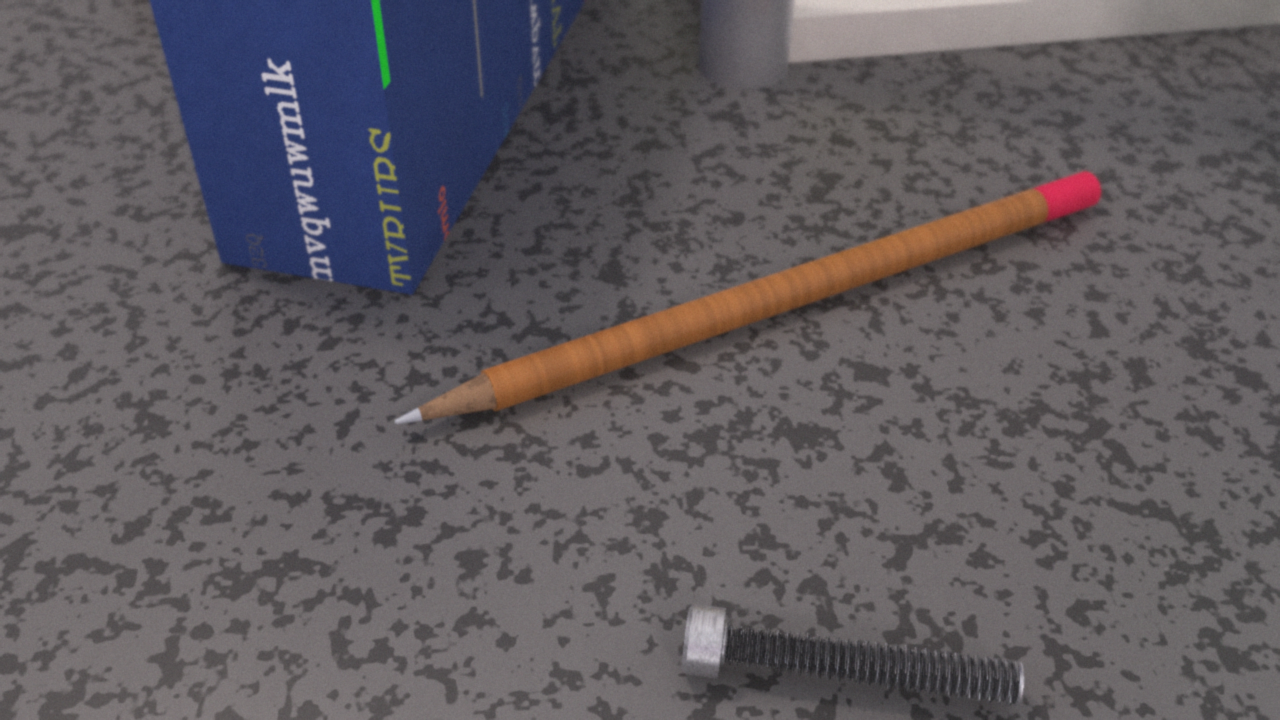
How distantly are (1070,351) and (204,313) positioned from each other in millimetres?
154

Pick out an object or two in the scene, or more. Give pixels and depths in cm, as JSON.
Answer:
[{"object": "bolt", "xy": [847, 659], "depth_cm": 16.1}]

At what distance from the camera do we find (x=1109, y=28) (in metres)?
0.300

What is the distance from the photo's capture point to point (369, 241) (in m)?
0.217

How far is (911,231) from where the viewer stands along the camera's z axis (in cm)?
22.9

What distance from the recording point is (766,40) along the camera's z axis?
0.273 meters

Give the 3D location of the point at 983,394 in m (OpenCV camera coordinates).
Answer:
(0.058, 0.006, 0.207)

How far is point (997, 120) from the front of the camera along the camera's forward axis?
272 millimetres

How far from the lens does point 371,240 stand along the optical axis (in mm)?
216

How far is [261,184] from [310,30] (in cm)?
3.4

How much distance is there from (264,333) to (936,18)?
0.564 feet

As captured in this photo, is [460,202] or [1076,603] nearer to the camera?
[1076,603]

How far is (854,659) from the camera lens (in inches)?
6.33

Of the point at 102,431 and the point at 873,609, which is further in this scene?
the point at 102,431

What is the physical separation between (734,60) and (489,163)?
0.205 ft

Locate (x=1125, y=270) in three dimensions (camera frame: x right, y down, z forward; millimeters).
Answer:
(92, -17, 233)

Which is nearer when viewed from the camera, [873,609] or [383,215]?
[873,609]

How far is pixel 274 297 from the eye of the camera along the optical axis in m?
0.223
